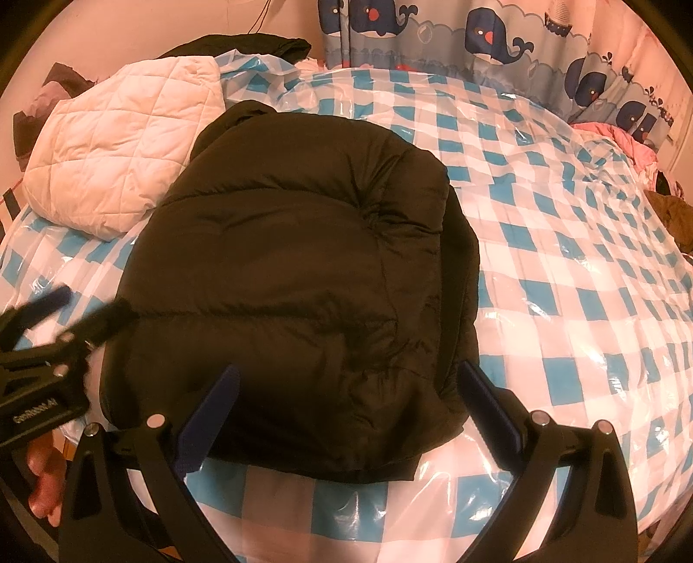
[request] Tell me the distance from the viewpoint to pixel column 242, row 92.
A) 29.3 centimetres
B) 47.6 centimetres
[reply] B) 47.6 centimetres
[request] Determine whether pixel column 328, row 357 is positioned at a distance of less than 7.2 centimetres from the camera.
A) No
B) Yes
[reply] A) No
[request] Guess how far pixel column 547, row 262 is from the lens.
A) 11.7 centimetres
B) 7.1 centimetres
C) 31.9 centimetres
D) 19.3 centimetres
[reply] C) 31.9 centimetres
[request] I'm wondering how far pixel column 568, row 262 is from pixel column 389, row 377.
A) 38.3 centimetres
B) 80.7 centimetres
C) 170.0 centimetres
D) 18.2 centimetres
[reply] A) 38.3 centimetres
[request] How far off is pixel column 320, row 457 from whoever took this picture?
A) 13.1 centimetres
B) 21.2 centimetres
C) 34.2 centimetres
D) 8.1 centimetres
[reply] A) 13.1 centimetres
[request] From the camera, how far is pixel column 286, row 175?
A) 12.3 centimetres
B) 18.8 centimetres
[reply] B) 18.8 centimetres
